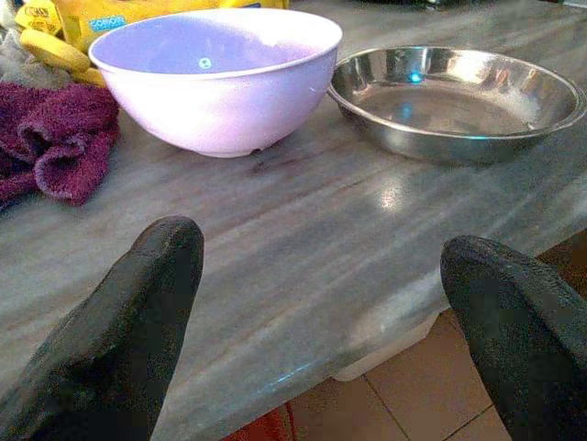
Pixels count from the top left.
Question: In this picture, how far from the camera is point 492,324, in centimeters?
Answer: Estimated at 7.8 cm.

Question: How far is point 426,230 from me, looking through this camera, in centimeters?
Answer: I'd say 17.4 cm.

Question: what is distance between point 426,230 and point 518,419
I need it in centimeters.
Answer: Approximately 11.1 cm.

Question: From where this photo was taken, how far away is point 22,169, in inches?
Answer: It's about 8.0 in away.

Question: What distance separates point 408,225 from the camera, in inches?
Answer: Roughly 6.9 in from the viewpoint.

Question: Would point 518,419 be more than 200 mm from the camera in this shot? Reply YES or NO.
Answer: NO

